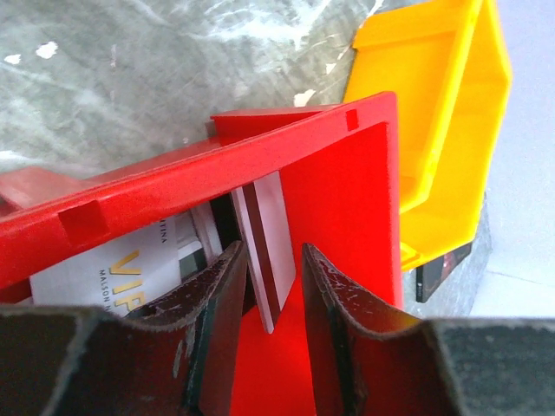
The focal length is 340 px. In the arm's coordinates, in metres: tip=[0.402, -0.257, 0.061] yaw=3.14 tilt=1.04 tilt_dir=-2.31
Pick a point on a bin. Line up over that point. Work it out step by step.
Bin: at (173, 186)
Going straight down, the gripper lands at: (279, 252)
Error right in the picture ≈ -0.066 m
Error up in the picture ≈ 0.036 m
Picture right, in the arm's axes = (cos(yaw), sin(yaw)) = (cos(3.14), sin(3.14)) = (-1.000, 0.002)
Picture up, in the arm's axes = (-sin(yaw), cos(yaw)) = (-0.002, -1.000)
Move = error right · picture right + error up · picture up = -0.066 · (-1.000, 0.002) + 0.036 · (-0.002, -1.000) = (0.066, -0.036) m
New position = tip + move = (0.402, -0.257) + (0.066, -0.036) = (0.468, -0.293) m
Distance to move = √(0.066² + (-0.036)²) = 0.075 m
Lined up before the move (within 0.02 m)? 0.075 ≥ 0.02, so no
